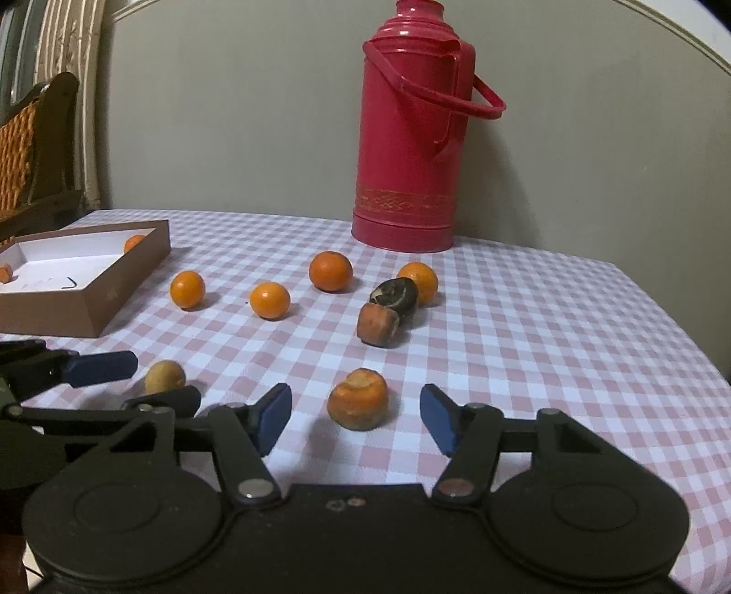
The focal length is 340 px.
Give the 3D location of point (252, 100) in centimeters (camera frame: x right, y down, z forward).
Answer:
(-19.7, -38.9, 53.2)

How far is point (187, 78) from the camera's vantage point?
0.525 m

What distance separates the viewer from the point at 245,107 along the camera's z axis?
541 mm

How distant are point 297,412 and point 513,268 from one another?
35.7cm

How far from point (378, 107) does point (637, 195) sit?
0.497m

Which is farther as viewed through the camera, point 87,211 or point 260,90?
point 87,211

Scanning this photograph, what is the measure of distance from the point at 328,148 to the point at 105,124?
2.073ft

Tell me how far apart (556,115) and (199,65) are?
68.5 cm

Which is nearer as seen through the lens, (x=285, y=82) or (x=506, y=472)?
(x=506, y=472)

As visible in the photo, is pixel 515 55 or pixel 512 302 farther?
pixel 515 55

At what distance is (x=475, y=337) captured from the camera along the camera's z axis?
0.886ft

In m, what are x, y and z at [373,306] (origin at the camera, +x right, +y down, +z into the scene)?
(0.011, -0.001, 0.247)

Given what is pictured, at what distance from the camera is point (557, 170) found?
0.473 meters

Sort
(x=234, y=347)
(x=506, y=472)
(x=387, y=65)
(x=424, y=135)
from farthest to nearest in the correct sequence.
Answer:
(x=424, y=135)
(x=387, y=65)
(x=234, y=347)
(x=506, y=472)

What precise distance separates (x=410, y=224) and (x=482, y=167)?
20.2 cm

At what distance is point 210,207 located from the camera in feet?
2.132

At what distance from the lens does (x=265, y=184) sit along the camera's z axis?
0.606 meters

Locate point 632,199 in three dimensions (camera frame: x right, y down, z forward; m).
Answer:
(0.506, -0.199, 0.449)

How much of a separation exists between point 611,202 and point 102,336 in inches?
29.42

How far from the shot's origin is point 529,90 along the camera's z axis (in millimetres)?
424

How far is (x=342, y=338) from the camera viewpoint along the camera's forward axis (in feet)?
0.852

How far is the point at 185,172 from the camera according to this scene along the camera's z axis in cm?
62.6

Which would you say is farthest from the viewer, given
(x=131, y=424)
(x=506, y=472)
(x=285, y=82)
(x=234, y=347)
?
(x=285, y=82)
